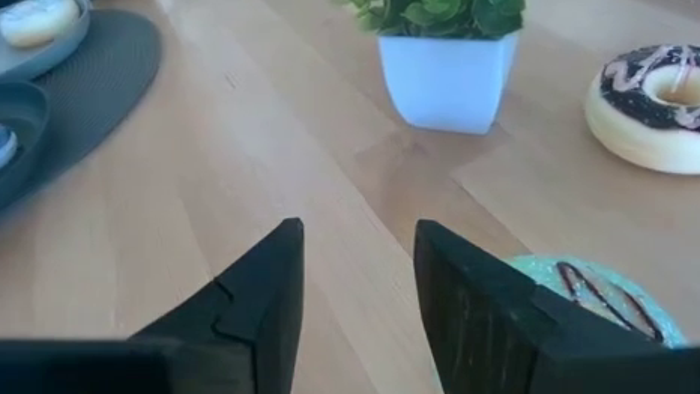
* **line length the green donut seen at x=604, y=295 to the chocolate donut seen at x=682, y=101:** 133 mm.
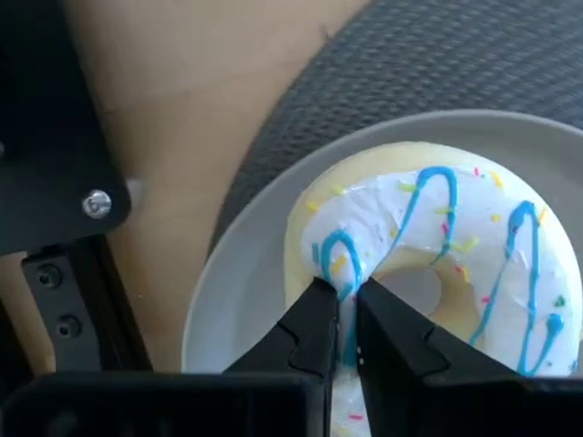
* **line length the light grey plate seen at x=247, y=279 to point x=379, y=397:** 81 mm.
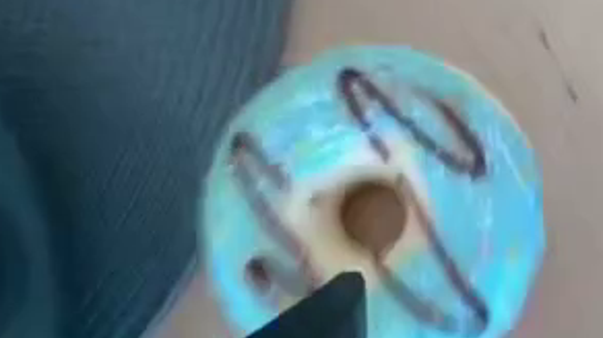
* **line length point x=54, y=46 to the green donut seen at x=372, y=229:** 118 mm.
